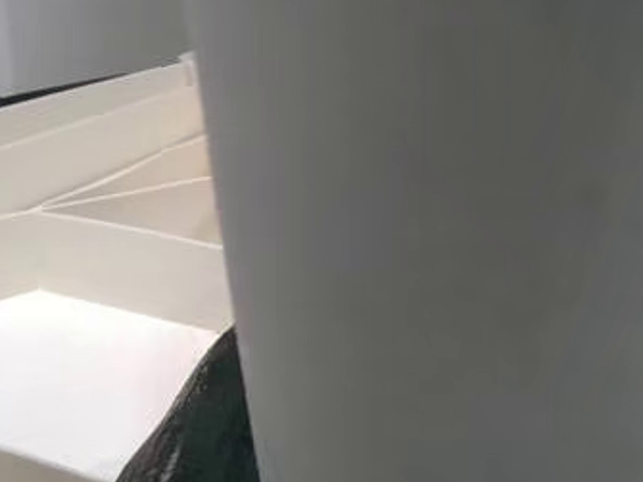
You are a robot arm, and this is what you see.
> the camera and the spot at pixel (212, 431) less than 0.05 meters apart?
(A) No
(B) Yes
A
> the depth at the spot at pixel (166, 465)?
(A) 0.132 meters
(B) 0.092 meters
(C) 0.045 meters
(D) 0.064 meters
D
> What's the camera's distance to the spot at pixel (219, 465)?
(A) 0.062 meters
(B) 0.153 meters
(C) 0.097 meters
A
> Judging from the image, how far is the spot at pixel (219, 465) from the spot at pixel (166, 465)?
0.005 meters
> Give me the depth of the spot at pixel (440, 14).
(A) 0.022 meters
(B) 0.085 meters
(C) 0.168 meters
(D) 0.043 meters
D
